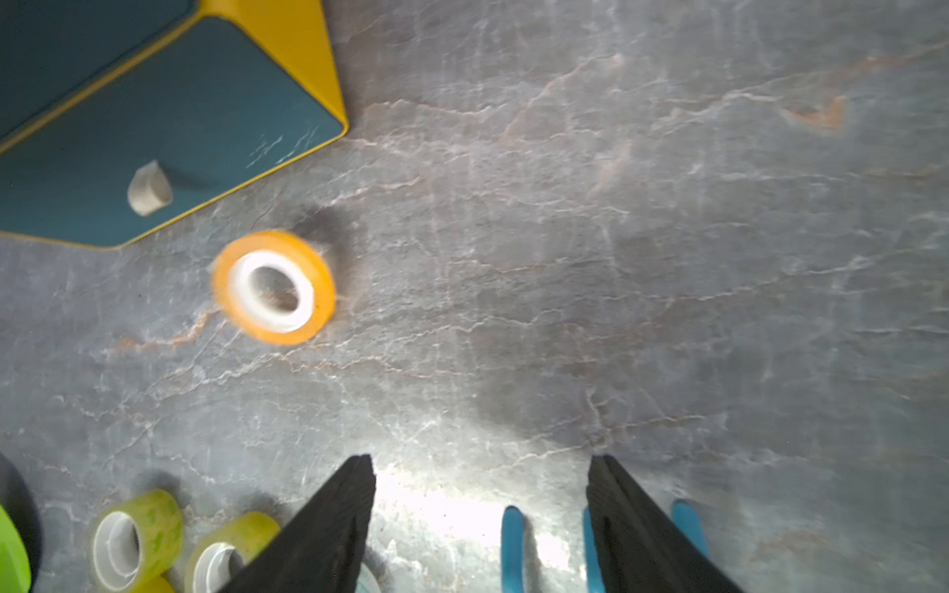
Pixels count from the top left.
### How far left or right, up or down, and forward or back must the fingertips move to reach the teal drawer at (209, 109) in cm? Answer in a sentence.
Using the gripper's own axes, the move from the fingertips to the teal drawer at (209, 109) is 11.6cm to the left, 8.8cm up and 9.6cm forward.

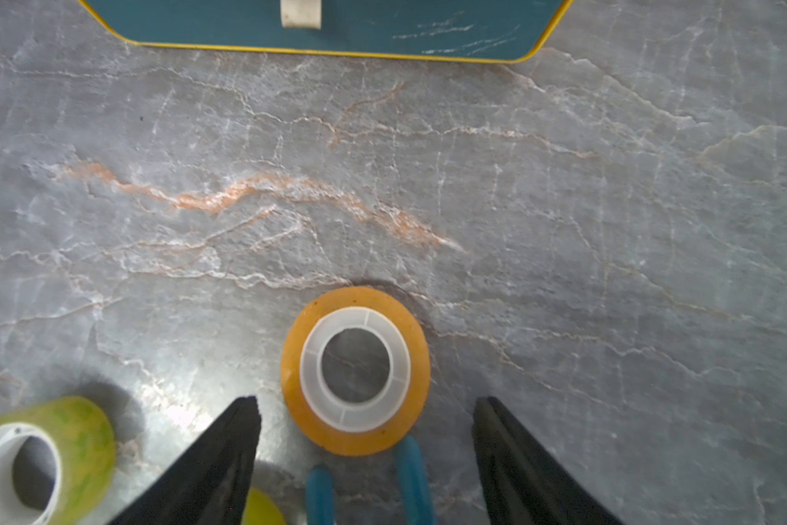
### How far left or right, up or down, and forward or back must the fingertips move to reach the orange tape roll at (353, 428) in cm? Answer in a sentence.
Using the gripper's own axes, the move from the fingertips to the orange tape roll is 0.4cm to the left, 1.5cm down and 0.7cm forward.

